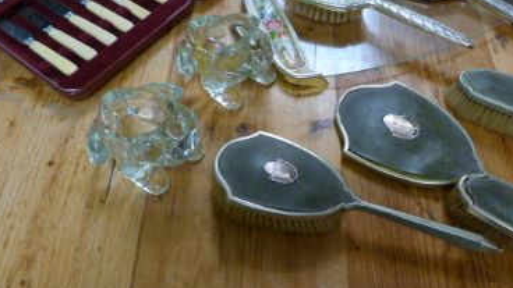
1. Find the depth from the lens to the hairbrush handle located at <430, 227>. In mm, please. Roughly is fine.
About 562 mm.
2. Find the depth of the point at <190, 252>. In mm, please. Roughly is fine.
It's roughly 591 mm from the lens.
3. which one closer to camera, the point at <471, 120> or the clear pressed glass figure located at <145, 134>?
Closer: the clear pressed glass figure located at <145, 134>
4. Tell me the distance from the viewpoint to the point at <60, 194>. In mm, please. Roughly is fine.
It's 621 mm away.
